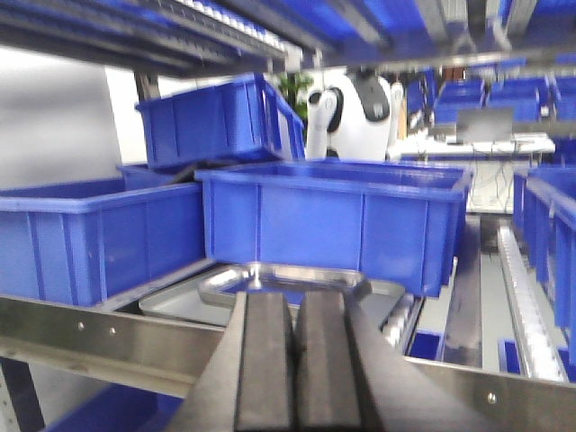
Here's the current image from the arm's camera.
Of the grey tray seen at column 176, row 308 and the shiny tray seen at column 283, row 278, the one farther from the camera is the shiny tray.
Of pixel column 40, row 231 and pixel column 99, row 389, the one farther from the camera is pixel column 99, row 389.
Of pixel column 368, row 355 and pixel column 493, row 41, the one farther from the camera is pixel column 493, row 41.
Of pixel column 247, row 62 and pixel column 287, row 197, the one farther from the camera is pixel column 247, row 62.
